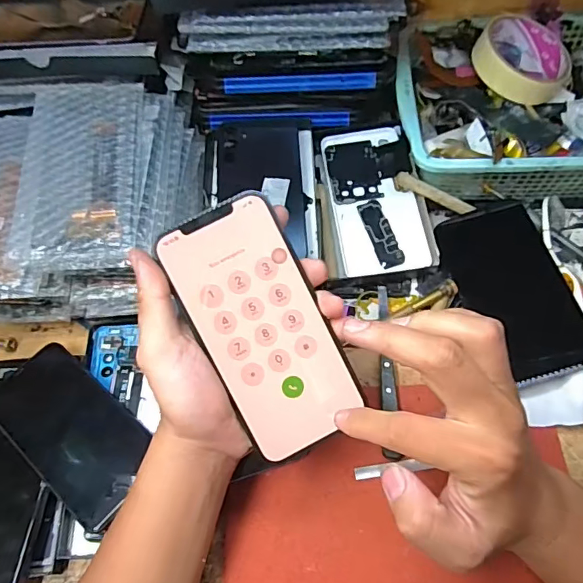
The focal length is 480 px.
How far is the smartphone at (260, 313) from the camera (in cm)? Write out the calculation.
Opposite edges: (202, 213), (321, 440)
True size across the line of sight ≈ 15.8 cm
Apparent size = √((321 - 202)² + (440 - 213)²) = 256 px
Depth = focal length × true size / apparent size = 480 × 15.8 / 256 = 29.6 cm
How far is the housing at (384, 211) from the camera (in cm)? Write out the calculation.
Opposite edges: (369, 129), (388, 273)
True size across the line of sight ≈ 13.9 cm
Apparent size = √((388 - 369)² + (273 - 129)²) = 145 px
Depth = focal length × true size / apparent size = 480 × 13.9 / 145 = 46.0 cm
